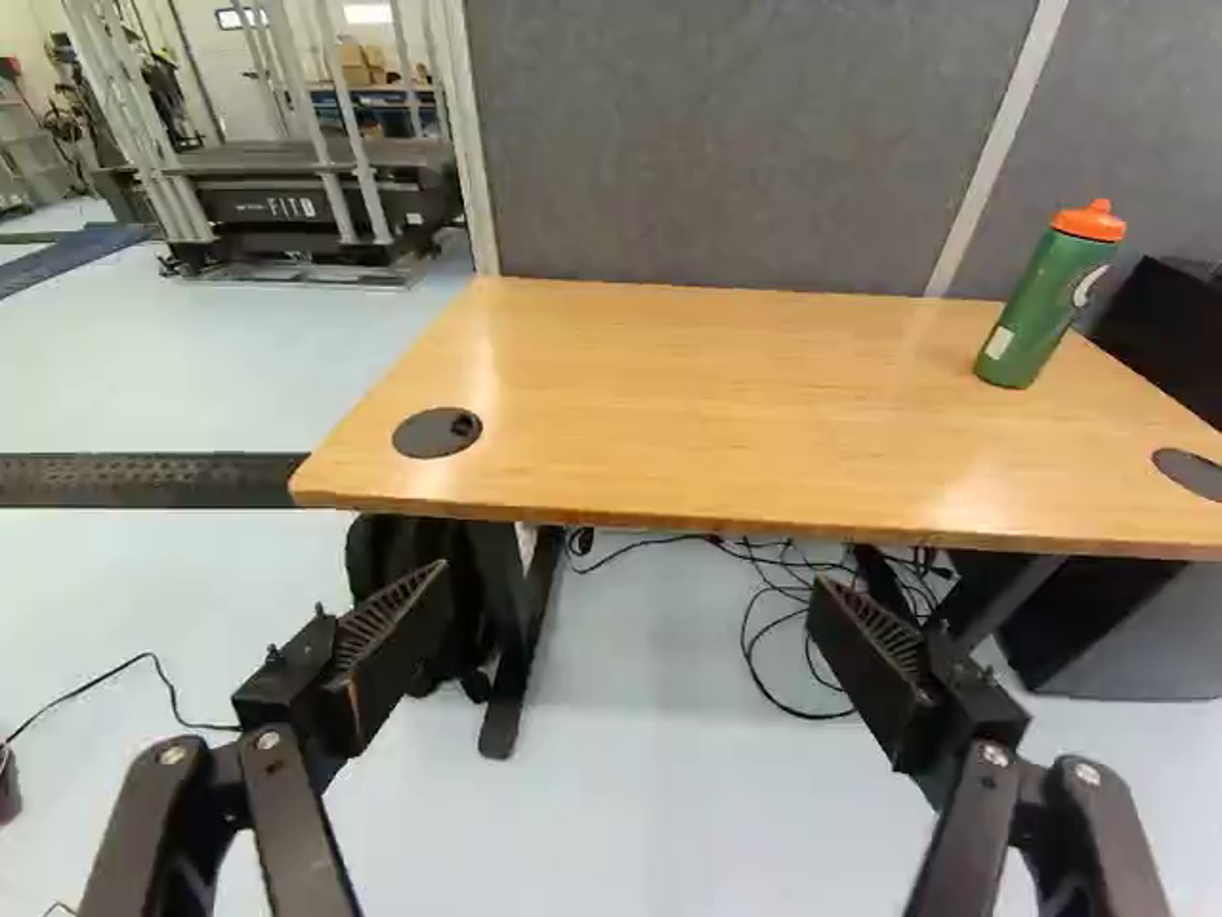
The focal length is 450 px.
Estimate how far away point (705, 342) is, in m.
0.679
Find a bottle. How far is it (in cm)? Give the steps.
Position in the image: (1075, 249)
Edge pixels: (1024, 277), (1076, 309)
Size in the image = √((1076 − 1024)² + (309 − 277)²) = 61 px
True size ≈ 6.7 cm
Depth = focal length × true size ÷ size in the image = 450 × 6.7 ÷ 61 = 49.4 cm
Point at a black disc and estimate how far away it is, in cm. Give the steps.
Position in the image: (440, 430)
Edge pixels: (396, 446), (477, 419)
Size in the image = √((477 − 396)² + (446 − 419)²) = 85 px
True size ≈ 8.7 cm
Depth = focal length × true size ÷ size in the image = 450 × 8.7 ÷ 85 = 46.1 cm
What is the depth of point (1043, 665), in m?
0.926
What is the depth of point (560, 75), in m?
0.673
